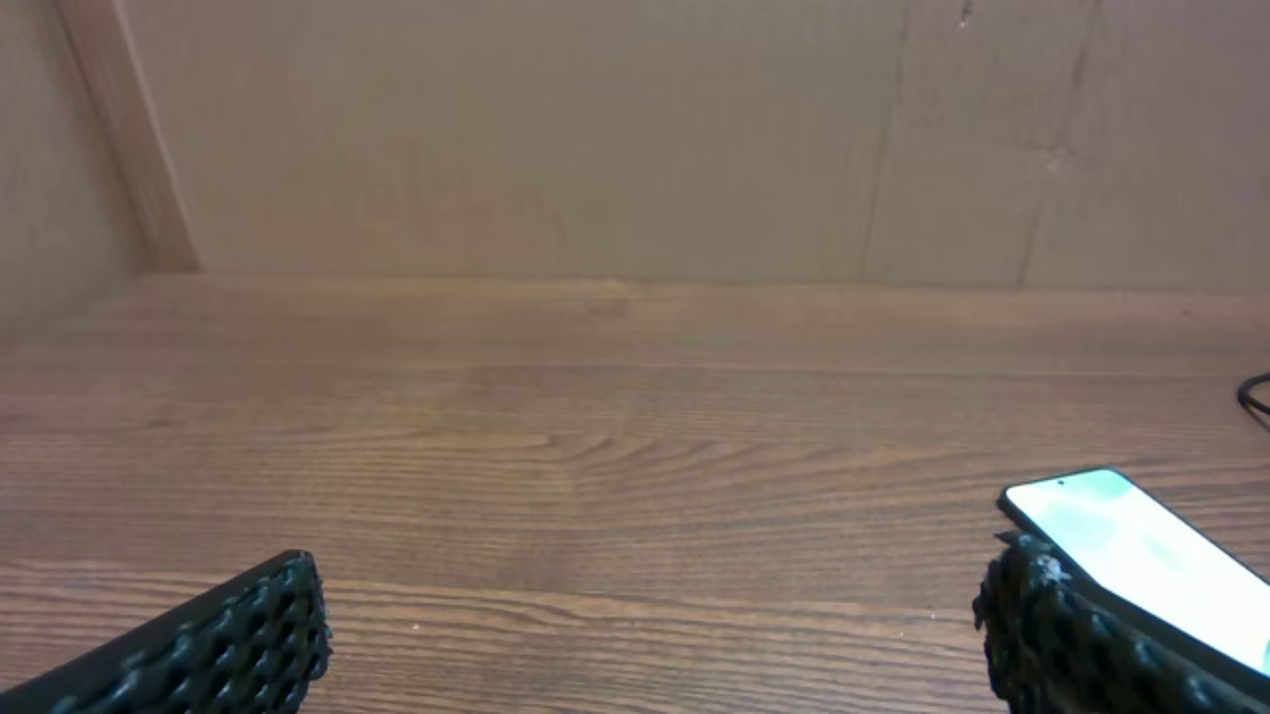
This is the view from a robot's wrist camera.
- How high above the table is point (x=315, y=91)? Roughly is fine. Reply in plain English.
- It's 0.17 m up.
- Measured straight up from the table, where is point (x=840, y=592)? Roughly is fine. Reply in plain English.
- Its height is 0.00 m.
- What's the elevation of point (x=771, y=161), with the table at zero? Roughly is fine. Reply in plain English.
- It's 0.11 m up.
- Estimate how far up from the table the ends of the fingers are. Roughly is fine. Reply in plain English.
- The tips are 0.17 m up.
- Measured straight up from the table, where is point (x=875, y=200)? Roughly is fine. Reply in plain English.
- It's 0.08 m up.
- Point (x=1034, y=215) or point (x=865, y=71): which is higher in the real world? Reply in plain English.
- It's point (x=865, y=71).
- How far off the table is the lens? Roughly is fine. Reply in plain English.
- The camera is at 0.25 m.
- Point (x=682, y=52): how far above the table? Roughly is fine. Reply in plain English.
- Its height is 0.20 m.
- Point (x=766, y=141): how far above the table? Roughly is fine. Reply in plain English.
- It's 0.13 m up.
